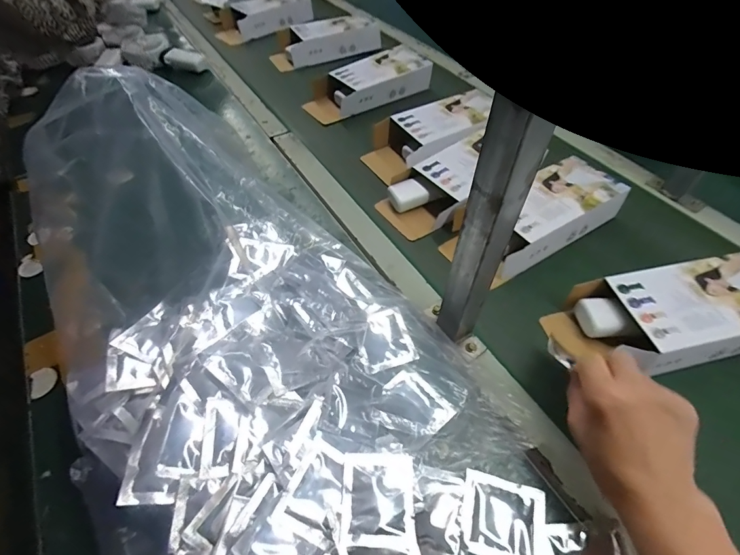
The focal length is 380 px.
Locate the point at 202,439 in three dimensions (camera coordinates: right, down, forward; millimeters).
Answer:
(-139, 135, 316)

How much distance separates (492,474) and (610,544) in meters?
0.102

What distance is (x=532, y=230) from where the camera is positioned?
47.8 cm

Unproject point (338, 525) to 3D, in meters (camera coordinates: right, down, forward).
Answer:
(-0.026, 0.207, 0.315)

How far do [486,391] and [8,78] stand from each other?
104.0 cm

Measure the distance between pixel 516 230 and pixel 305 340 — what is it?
0.296 m

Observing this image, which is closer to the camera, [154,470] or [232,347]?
[154,470]

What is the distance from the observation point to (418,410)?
384mm

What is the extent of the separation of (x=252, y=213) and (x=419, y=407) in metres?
0.323

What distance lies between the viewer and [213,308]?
0.395 meters

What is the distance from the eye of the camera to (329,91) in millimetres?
761

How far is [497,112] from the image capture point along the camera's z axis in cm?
23.5

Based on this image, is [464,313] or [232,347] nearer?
[232,347]

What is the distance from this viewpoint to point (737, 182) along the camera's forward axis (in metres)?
0.629

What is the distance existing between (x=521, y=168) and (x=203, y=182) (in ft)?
1.123

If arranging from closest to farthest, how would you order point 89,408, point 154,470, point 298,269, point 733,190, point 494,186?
point 494,186, point 154,470, point 89,408, point 298,269, point 733,190

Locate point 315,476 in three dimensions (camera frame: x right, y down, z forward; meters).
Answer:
(-0.047, 0.175, 0.332)

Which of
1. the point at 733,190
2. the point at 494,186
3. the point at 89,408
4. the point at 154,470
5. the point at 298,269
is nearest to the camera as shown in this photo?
the point at 494,186

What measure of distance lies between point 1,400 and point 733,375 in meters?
1.601

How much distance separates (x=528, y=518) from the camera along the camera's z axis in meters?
0.331

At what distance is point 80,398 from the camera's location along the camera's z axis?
339 mm

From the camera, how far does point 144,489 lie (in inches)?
11.44

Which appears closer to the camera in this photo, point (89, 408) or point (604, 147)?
point (89, 408)
